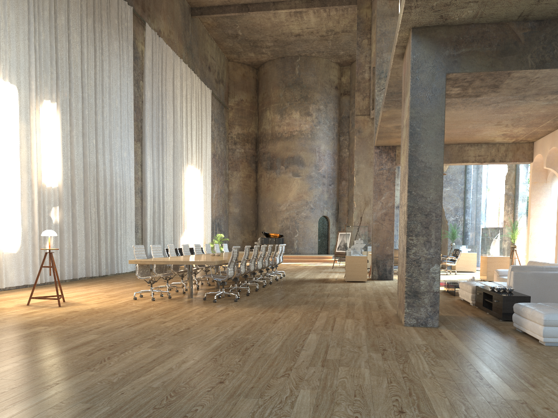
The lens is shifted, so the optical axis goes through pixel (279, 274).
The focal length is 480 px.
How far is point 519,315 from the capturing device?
19.7 ft

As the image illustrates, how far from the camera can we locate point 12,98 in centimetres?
1028

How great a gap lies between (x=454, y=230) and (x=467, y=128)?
7974 millimetres

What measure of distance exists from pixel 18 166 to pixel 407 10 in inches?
343

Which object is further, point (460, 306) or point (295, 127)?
point (295, 127)

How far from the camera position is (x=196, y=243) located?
73.5 feet

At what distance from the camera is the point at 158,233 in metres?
18.0

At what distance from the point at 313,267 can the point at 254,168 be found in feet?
36.9

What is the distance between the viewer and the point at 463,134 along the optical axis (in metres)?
12.1

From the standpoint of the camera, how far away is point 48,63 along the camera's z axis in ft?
37.4

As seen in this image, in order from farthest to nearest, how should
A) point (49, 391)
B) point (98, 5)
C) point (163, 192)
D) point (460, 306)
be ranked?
point (163, 192) > point (98, 5) > point (460, 306) > point (49, 391)

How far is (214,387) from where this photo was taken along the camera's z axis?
3.66 metres

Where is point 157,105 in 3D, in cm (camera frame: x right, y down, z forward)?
(-450, -626, 1779)

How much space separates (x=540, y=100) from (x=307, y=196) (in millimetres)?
18730

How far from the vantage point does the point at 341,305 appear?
8.44 metres

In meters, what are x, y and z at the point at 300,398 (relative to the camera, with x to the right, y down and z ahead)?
(0.15, 0.89, 3.41)

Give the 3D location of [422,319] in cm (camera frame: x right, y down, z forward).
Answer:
(189, 61, 633)

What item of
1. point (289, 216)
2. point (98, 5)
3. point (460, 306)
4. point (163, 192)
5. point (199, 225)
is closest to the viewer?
point (460, 306)

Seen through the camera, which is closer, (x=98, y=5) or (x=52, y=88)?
(x=52, y=88)

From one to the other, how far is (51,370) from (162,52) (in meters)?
16.9

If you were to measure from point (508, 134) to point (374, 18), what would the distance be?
10651 mm

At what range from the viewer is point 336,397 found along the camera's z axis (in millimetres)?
3442

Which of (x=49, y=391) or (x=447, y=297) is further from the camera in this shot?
(x=447, y=297)
